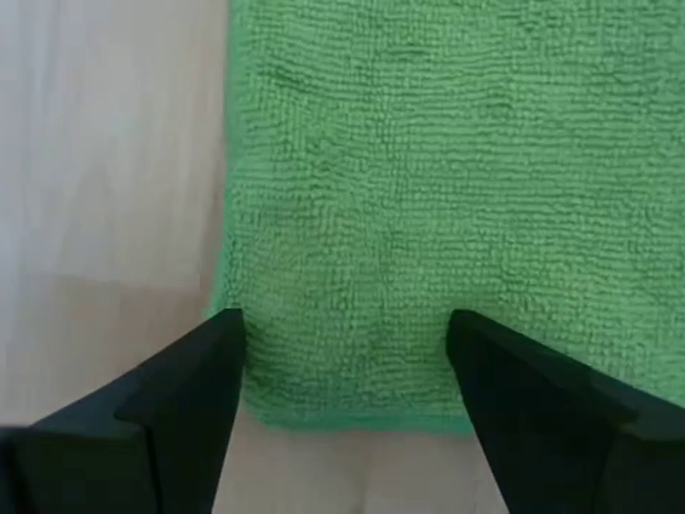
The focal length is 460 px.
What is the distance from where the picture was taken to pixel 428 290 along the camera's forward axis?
0.111m

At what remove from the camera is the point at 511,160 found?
114mm

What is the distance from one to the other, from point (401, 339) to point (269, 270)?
3.5 centimetres

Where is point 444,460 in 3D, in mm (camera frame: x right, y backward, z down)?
(24, -110, 48)

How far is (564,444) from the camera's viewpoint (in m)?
0.075

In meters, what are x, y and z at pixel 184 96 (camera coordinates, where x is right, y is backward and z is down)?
(-0.039, -0.111, -0.039)

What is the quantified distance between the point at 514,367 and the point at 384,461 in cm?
4.1

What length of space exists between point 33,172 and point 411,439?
0.378 ft

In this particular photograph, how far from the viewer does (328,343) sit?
108 millimetres

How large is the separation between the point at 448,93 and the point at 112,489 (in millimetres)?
105

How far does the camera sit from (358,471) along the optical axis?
0.111 m

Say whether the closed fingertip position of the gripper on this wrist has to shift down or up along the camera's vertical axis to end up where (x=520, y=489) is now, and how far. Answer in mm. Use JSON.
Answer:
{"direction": "down", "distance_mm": 26}

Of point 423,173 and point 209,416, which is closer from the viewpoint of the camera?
point 209,416

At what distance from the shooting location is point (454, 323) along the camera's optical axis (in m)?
0.108

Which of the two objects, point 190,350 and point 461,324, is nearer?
point 190,350

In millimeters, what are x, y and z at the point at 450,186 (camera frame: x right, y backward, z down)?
(26, -113, -17)

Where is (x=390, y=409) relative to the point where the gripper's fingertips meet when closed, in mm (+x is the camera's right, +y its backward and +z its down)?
(8, 0, 17)

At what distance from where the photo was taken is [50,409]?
0.113 m

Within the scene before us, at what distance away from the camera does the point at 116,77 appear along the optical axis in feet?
0.366

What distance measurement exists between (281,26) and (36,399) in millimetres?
112

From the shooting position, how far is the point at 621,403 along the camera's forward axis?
65 mm

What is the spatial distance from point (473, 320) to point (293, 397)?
45 millimetres

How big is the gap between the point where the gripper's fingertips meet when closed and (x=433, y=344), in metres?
0.018

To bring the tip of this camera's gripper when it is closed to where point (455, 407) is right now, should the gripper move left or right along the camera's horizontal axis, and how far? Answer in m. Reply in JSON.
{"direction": "right", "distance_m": 0.023}
